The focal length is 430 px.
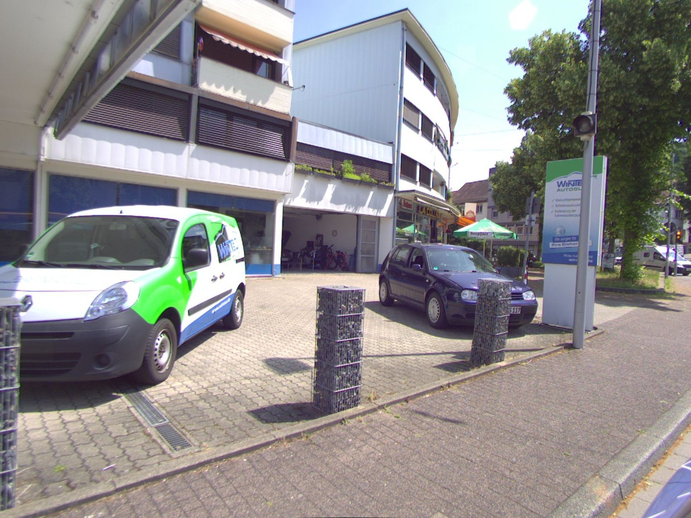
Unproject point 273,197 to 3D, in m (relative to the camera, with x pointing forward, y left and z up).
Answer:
(16.06, 2.71, 2.21)

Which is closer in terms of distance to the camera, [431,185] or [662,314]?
[662,314]

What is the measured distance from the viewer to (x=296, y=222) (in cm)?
2382

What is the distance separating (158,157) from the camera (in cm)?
1272

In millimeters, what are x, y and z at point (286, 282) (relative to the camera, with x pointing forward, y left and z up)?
(13999, 1916, -751)

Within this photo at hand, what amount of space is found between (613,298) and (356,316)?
30.6 feet

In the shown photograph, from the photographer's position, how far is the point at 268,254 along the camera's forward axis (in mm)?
16508

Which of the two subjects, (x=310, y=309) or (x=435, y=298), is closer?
(x=435, y=298)

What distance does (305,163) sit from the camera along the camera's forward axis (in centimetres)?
1714

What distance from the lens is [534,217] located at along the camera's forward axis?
27.7ft

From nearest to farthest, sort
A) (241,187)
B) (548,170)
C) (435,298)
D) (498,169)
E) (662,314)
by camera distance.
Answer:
(435,298) < (548,170) < (662,314) < (241,187) < (498,169)

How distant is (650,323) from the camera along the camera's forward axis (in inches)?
353

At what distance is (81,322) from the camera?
3.53 m

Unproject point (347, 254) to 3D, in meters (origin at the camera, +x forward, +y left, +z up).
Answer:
(21.86, -0.08, 0.20)

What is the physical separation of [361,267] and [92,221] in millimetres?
15693

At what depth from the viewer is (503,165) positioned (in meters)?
40.5

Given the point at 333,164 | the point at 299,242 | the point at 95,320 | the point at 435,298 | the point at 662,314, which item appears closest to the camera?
the point at 95,320

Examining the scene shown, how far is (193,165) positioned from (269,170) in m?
2.68

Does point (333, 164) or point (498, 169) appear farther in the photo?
point (498, 169)

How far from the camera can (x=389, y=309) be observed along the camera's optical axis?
906 cm

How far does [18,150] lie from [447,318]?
35.9 feet

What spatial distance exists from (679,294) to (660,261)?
2321 cm

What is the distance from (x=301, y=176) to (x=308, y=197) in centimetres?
87
